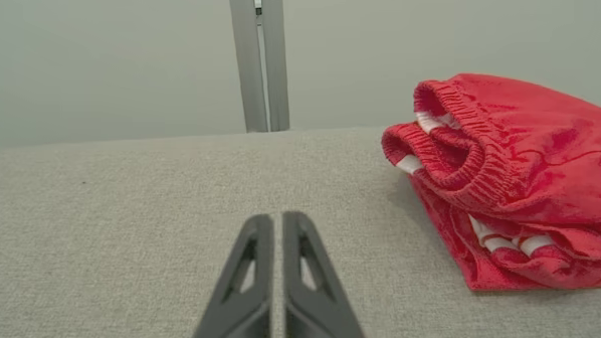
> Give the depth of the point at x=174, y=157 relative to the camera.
18.0 in
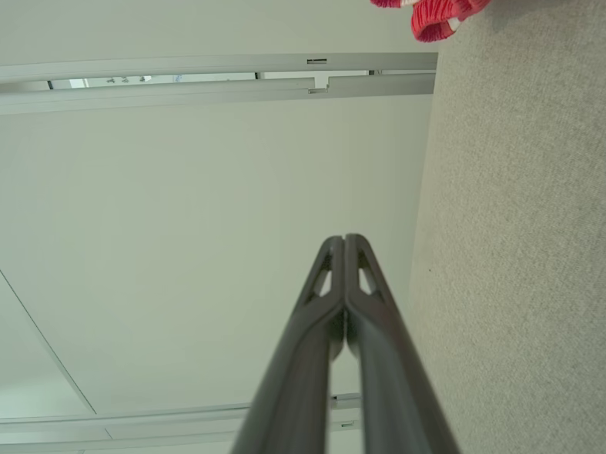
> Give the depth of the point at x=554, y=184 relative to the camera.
7.6 in
